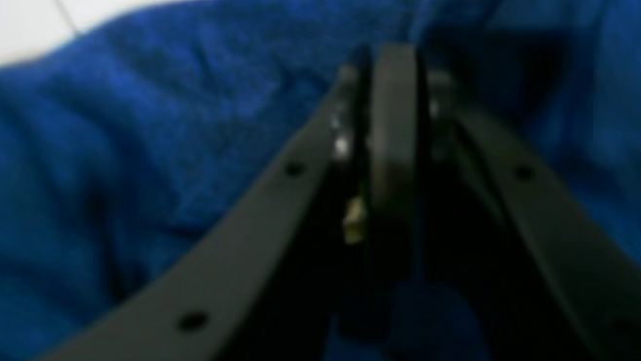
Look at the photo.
Q1. what is distance of the point at (534, 220) to the camera
(Unit: cm) Just the number.
A1. 7.0

Q2. what is distance of the point at (278, 197) to the camera
(Unit: cm) Just the number.
A2. 8.1

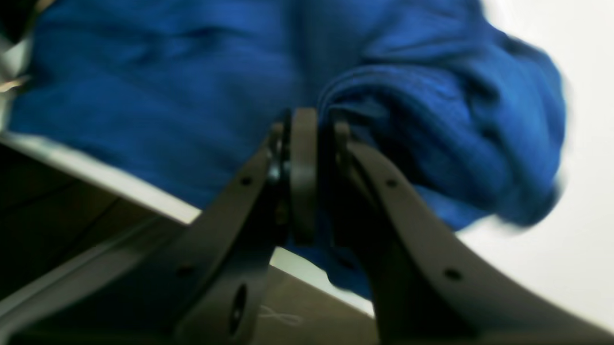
Q3. what is distance of the point at (29, 130) to the camera
(Unit: cm) Just the number.
A3. 20.8

Q4. what is distance of the point at (45, 71) to the camera
(Unit: cm) Just the number.
A4. 19.7

